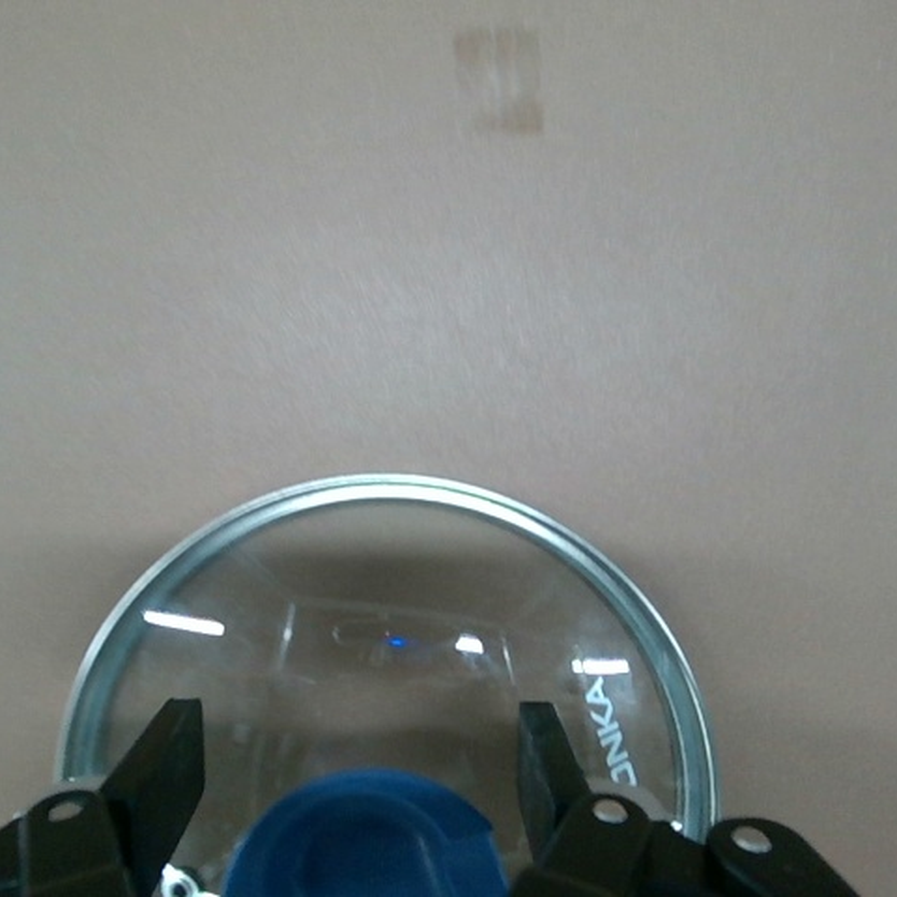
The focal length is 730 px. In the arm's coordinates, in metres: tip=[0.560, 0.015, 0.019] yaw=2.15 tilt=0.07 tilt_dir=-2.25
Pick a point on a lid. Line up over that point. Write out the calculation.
Lid: at (355, 621)
Spot straight below the gripper: (360, 730)
Gap right in the image: about -0.004 m
Gap up in the image: about 0.018 m
Image right, in the arm's axes = (cos(yaw), sin(yaw)) = (cos(2.15), sin(2.15)) = (-0.547, 0.837)
Image up, in the arm's axes = (-sin(yaw), cos(yaw)) = (-0.837, -0.547)
Move = gap right * image right + gap up * image up = -0.004 * (-0.547, 0.837) + 0.018 * (-0.837, -0.547) = (-0.013, -0.013) m
Target = tip + move = (0.560, 0.015) + (-0.013, -0.013) = (0.547, 0.002) m
Length of the move = sqrt((-0.013)^2 + (-0.013)^2) = 0.018 m
Lined up to begin with (within 0.02 m)? 0.018 < 0.02, so yes
